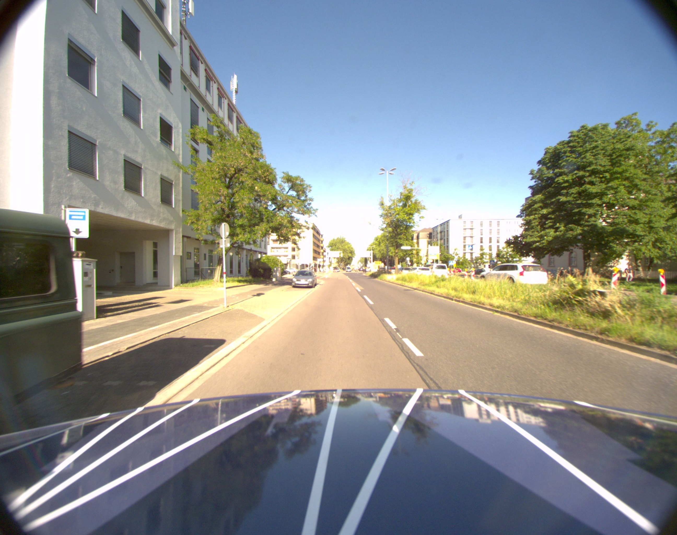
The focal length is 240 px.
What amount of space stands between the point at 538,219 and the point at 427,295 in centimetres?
2398

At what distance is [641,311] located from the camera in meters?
4.61

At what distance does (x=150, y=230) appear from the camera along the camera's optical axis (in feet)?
49.3

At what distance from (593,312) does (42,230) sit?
1668cm

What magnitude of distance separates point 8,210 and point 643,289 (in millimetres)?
34890

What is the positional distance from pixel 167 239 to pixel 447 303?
17.3 metres

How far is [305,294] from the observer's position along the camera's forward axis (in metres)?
15.2

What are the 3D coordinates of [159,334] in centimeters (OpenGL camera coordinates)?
(-447, -159, -589)

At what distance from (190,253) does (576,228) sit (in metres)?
37.1

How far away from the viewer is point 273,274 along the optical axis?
32764mm

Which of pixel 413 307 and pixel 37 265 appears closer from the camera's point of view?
pixel 37 265

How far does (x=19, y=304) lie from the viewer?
1.92 metres

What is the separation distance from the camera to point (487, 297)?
888 cm

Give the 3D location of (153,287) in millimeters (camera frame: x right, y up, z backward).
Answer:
(-34221, -3127, -43689)

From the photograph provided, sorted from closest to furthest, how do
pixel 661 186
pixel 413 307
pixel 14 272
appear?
pixel 14 272 < pixel 413 307 < pixel 661 186

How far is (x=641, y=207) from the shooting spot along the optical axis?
2555cm

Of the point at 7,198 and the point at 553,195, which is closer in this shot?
the point at 7,198

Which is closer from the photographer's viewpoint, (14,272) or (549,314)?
(14,272)

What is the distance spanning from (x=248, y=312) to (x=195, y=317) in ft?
5.63

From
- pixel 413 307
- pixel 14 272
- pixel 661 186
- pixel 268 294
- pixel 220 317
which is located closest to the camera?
pixel 14 272

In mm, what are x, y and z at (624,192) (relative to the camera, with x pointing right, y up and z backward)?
(27173, 7399, -22695)

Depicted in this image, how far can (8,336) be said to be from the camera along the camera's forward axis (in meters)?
1.69

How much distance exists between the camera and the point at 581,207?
2691 centimetres
